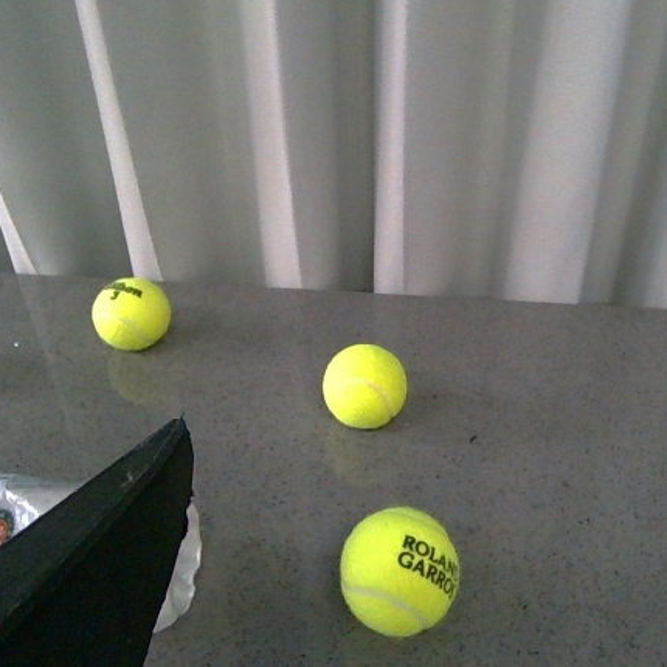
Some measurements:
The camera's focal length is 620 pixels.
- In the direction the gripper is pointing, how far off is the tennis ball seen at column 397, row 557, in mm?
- Approximately 139 mm.
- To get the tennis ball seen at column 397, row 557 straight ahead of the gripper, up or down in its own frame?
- Down.
